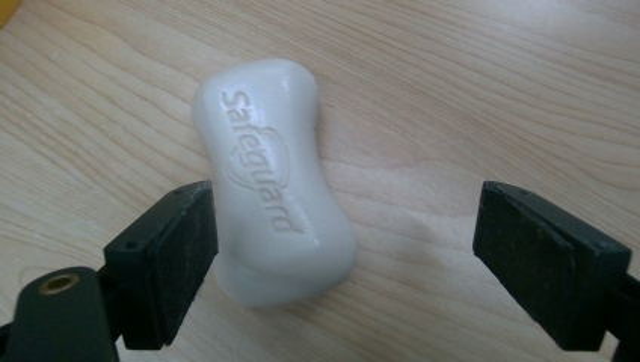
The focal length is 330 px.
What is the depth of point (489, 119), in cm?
14.1
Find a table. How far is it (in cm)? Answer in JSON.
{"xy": [489, 91], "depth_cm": 14.4}
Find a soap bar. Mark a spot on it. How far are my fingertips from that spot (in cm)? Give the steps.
Where the fingertips would meet: at (345, 199), depth ≈ 11.2 cm
Soap bar: at (275, 181), depth ≈ 11.0 cm
Ahead = object depth - fingertip depth = 11.0 - 11.2 = -0.2 cm
Right of the fingertips ≈ -2.4 cm
Down from the fingertips ≈ -0.6 cm
Distance = sqrt(ahead^2 + right^2 + down^2) = sqrt((-0.2)^2 + (-2.4)^2 + (-0.6)^2) = 2.5 cm
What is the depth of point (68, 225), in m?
0.14
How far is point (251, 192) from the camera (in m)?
0.11
